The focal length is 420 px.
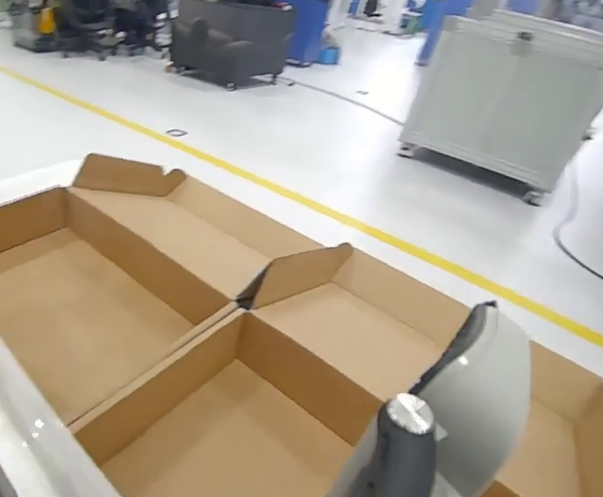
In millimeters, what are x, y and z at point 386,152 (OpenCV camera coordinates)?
(507, -600, 2920)

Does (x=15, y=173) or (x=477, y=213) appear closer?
(x=15, y=173)

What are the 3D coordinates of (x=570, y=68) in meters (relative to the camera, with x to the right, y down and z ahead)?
(1.285, -0.865, 2.385)

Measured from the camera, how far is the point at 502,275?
1.928m

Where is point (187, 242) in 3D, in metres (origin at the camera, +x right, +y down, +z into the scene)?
(-0.148, -0.008, 0.524)

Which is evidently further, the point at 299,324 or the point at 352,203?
the point at 352,203

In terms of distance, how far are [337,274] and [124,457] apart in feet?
1.190

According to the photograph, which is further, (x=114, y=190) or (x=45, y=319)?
(x=114, y=190)

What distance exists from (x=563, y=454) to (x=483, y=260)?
5.489ft

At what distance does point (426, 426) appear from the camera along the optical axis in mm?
87

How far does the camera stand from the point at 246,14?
3.262 metres

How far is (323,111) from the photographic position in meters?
3.436

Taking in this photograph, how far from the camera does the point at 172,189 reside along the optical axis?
0.707m

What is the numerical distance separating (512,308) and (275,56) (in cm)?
292.1

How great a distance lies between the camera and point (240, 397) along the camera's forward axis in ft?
1.335

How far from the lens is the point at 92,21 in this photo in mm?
3622

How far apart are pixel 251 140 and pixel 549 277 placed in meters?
1.710

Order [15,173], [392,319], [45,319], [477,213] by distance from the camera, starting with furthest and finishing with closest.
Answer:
1. [477,213]
2. [15,173]
3. [392,319]
4. [45,319]

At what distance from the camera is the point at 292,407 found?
0.414 m

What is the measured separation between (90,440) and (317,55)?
4844mm

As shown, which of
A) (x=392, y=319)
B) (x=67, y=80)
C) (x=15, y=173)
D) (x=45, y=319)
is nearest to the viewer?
(x=45, y=319)

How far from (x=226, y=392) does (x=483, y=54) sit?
2.664 meters

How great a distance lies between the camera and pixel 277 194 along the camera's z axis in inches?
83.58
